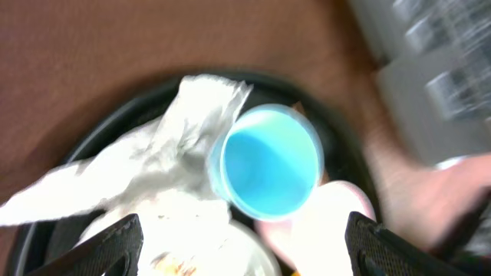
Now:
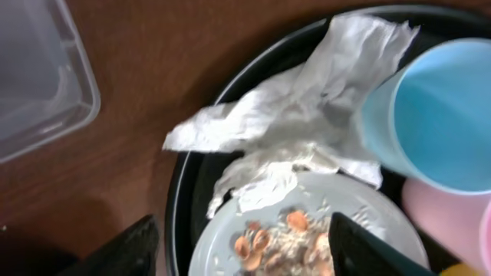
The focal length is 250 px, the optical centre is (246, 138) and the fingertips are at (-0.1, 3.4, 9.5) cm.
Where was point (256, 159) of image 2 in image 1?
[118, 216]
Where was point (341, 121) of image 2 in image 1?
[198, 167]
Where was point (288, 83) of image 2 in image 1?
[145, 138]
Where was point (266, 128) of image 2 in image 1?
[129, 182]
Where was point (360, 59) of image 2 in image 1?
[209, 114]
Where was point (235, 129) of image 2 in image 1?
[93, 188]
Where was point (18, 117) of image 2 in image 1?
out of view
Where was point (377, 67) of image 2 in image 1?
[222, 120]
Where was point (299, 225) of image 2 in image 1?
[170, 271]
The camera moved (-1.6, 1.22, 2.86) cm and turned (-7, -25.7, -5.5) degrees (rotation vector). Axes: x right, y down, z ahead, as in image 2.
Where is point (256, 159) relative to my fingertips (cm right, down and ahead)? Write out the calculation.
Same point in image 1: (118, 216)
Lens distortion: small, but the parallax is too slight for a reliable depth
Estimated depth ≈ 18.2 cm
Right of the camera = (x − centre x) × depth ÷ focal length = (256 − 246) × 18.2 ÷ 250 = 0.7 cm
Down from the camera = (y − centre y) × depth ÷ focal length = (159 − 138) × 18.2 ÷ 250 = 1.5 cm
From the fingertips = (right, down, depth) − fingertips = (0.7, 1.5, 18.2) − (-0.1, 3.4, 9.5) = (0.8, -1.9, 8.7) cm
Is that point where the fingertips would close? no
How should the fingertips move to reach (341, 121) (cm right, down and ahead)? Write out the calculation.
Same point in image 1: (198, 167)
Lens distortion: small
Without the rotation = (198, 167) rotated by (7, 25.7, 5.5) degrees = (311, 137)
Parallax in x = 311 − 341 = -30 px
Pixels from centre = 311 − 246 = 65 px
Depth = (focal length × move right − pixels from centre × move ahead) ÷ parallax = (250 × (-1.6) − 65 × 2.86) ÷ (-30) = (-400 − 185.9) ÷ (-30) = -585.9 ÷ (-30) = 19.5 cm
Right of the camera = (x − centre x) × depth ÷ focal length = (341 − 246) × 19.5 ÷ 250 = 7.4 cm
Down from the camera = (y − centre y) × depth ÷ focal length = (121 − 138) × 19.5 ÷ 250 = -1.3 cm
From the fingertips = (right, down, depth) − fingertips = (7.4, -1.3, 19.5) − (-0.1, 3.4, 9.5) = (7.5, -4.7, 10.0) cm
Is that point where the fingertips would close? no
